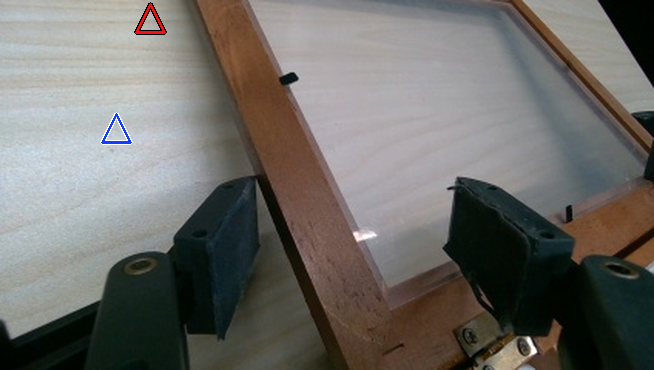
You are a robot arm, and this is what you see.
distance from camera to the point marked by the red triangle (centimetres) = 14
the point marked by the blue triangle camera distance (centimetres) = 11
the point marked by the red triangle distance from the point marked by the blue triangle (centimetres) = 5
